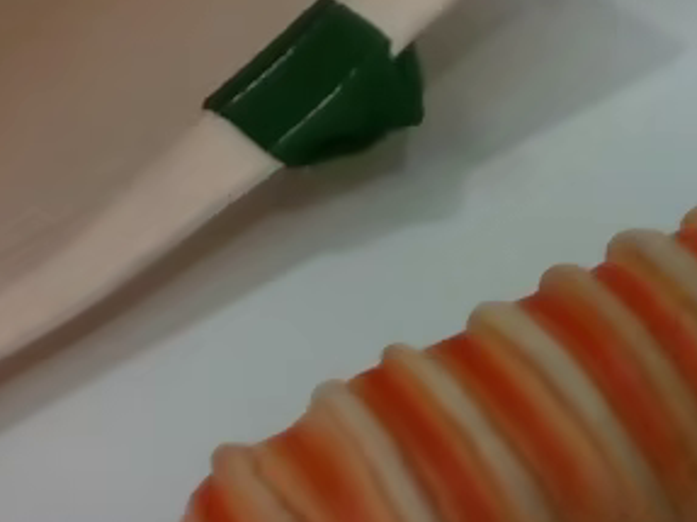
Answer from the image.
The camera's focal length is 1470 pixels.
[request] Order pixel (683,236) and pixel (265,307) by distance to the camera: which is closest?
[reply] Pixel (683,236)
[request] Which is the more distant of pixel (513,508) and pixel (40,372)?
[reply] Pixel (40,372)
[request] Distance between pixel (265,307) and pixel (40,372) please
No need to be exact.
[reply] 5 centimeters
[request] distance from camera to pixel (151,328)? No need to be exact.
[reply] 33 centimeters
